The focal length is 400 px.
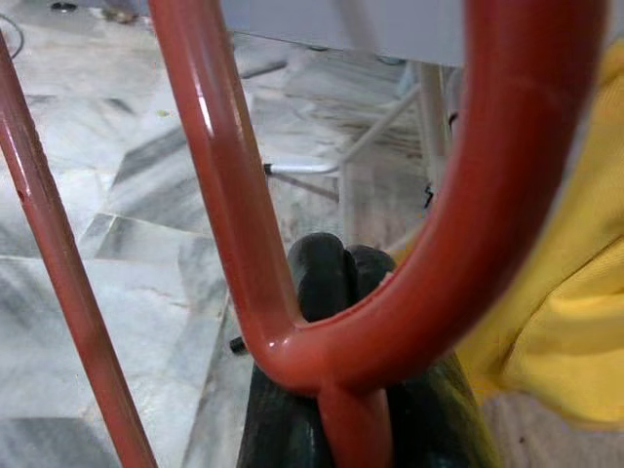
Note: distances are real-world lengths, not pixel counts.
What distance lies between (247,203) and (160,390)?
2.547 ft

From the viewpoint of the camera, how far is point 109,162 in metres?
1.012

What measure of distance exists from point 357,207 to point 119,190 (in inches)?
23.32

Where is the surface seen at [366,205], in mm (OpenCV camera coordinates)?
(130, -77, 1031)

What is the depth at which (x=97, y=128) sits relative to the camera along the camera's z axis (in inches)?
42.29

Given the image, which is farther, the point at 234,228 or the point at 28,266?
the point at 28,266

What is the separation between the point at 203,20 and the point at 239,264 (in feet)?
0.124

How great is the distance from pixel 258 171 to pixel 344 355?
0.032 m

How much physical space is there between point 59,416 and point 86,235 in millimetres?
386

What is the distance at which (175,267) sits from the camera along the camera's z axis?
872 mm

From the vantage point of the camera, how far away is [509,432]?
2.461 feet

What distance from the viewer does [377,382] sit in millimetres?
63

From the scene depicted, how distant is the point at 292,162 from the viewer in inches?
43.32

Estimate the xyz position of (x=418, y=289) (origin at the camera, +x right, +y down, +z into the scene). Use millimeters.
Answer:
(15, 8, 57)

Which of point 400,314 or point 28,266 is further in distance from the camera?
point 28,266

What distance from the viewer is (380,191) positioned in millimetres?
1067

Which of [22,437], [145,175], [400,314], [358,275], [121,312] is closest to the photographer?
[400,314]

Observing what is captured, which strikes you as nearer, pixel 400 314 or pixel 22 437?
pixel 400 314

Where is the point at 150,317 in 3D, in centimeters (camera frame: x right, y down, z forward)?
(-33.7, 16.8, 80.4)

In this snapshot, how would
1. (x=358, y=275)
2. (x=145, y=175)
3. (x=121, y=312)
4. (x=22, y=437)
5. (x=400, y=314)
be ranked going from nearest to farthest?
(x=400, y=314) < (x=358, y=275) < (x=22, y=437) < (x=121, y=312) < (x=145, y=175)

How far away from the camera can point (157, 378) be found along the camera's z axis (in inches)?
28.97

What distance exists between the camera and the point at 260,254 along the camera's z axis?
0.202ft

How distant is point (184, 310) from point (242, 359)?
0.160 meters
